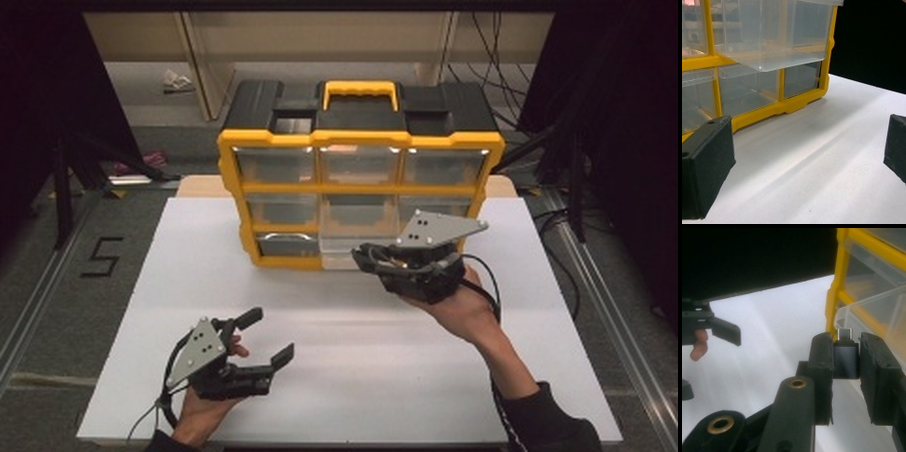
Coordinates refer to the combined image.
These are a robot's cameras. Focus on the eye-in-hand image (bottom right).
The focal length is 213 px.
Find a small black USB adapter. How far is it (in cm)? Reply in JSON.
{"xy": [846, 358], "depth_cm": 9.1}
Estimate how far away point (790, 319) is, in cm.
45.8
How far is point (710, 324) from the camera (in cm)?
24.5
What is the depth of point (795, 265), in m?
0.551
